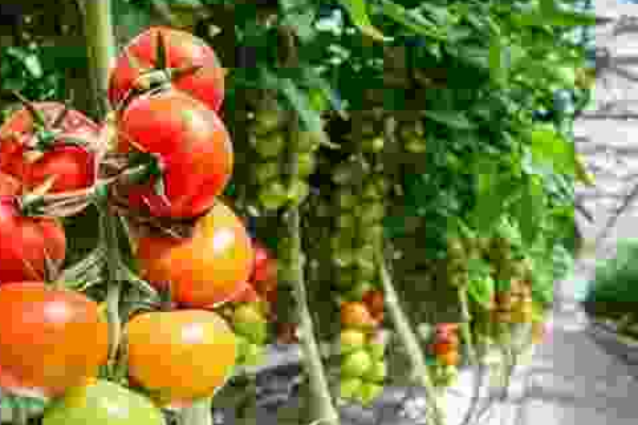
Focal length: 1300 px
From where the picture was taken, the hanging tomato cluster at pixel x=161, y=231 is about 27 inches away.
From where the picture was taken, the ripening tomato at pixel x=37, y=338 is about 25 inches away.
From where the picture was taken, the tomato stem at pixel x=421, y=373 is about 63 inches away.
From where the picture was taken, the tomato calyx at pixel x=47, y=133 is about 25 inches away.
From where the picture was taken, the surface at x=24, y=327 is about 25 inches away.
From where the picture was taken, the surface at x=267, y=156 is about 59 inches away.
